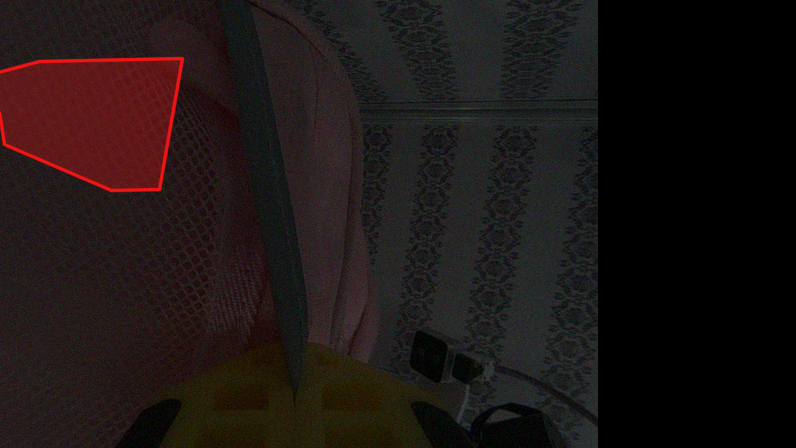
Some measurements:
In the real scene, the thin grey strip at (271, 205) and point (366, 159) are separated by 31 inches, point to point.
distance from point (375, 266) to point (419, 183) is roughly 8 inches
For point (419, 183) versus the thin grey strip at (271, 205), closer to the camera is the thin grey strip at (271, 205).
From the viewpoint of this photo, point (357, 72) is 25 inches away.
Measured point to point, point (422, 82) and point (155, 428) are 27 inches apart.
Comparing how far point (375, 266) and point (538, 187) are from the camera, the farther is point (375, 266).
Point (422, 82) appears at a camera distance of 25 inches.
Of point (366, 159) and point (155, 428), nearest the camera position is point (155, 428).
